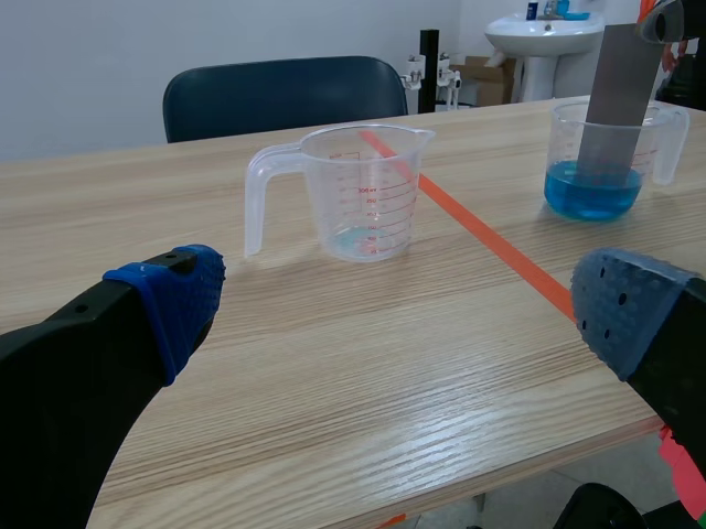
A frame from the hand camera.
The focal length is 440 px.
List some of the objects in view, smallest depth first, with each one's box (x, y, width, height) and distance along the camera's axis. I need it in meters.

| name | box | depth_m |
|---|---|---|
| clear plastic measuring cup | [245, 125, 191, 137] | 0.282 |
| clear plastic measuring cup | [544, 99, 145, 121] | 0.354 |
| dark blue chair | [163, 56, 244, 87] | 0.733 |
| white pedestal sink | [485, 13, 120, 88] | 2.205 |
| cardboard box | [450, 56, 65, 51] | 2.493 |

